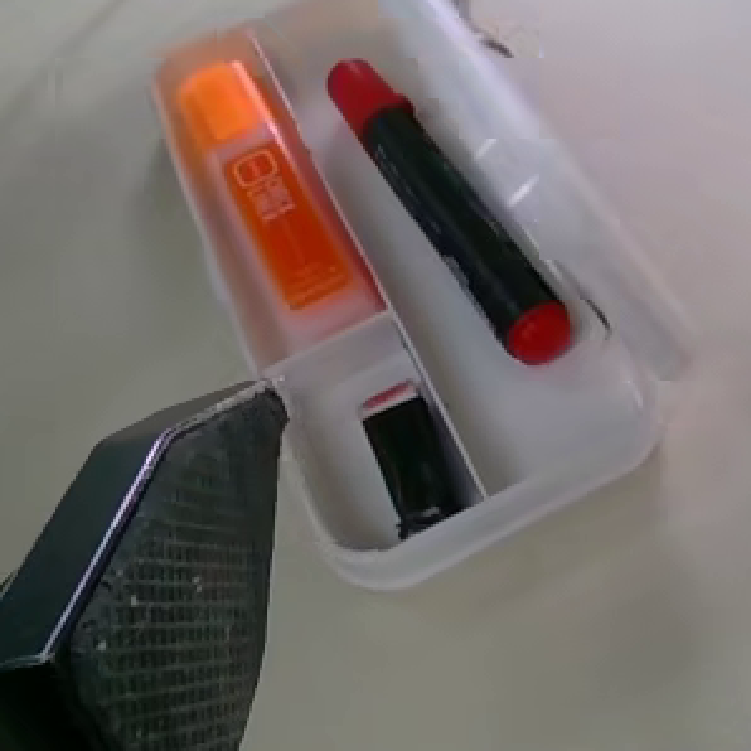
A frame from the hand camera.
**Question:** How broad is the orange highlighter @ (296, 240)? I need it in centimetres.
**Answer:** Maybe 3 cm.

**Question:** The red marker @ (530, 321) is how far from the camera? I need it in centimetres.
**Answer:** 24 cm.

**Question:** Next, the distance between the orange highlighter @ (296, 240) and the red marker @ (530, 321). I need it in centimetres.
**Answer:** They're about 7 cm apart.

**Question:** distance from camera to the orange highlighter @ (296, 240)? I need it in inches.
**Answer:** I'd say 11 in.

